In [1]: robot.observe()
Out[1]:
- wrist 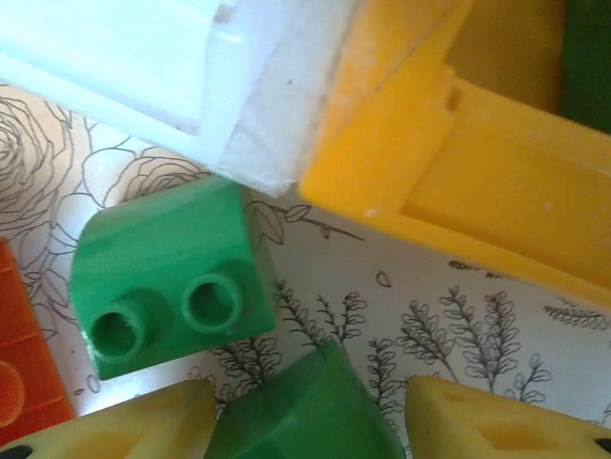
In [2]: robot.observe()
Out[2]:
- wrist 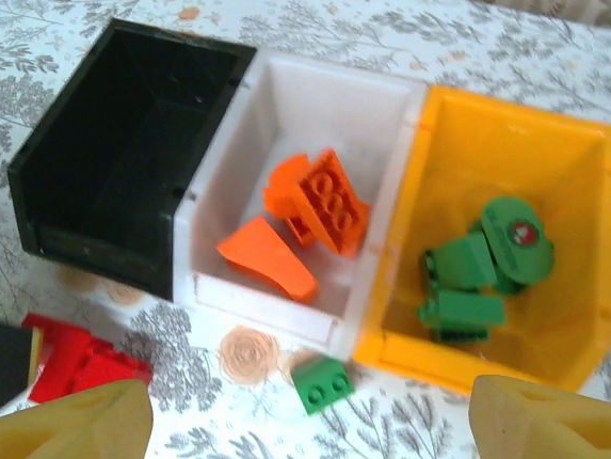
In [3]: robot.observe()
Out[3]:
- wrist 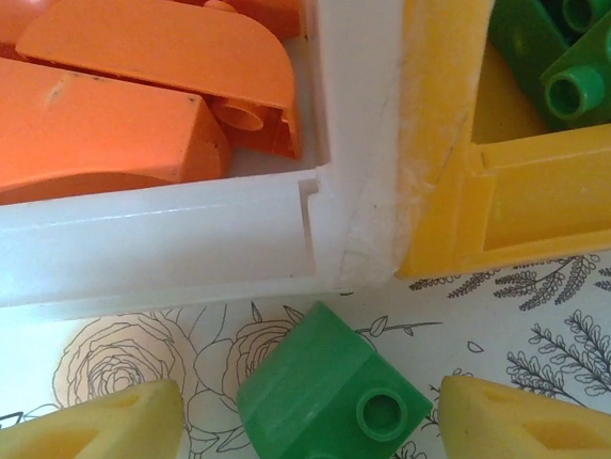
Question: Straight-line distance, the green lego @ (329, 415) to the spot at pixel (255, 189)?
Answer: 1.8 in

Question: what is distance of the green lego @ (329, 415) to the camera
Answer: 3.1 in

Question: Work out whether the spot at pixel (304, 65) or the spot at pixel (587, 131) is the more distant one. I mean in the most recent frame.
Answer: The spot at pixel (304, 65)

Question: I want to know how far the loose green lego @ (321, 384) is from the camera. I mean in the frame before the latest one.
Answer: 9.8 in

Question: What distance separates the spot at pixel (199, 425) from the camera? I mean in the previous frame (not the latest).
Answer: 10.6 in

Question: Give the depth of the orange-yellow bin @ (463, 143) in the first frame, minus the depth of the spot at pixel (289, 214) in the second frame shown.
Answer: -9.4 in

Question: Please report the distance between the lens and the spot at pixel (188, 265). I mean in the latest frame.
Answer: 3.0 in

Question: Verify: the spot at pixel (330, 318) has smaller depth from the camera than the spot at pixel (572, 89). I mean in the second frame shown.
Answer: Yes

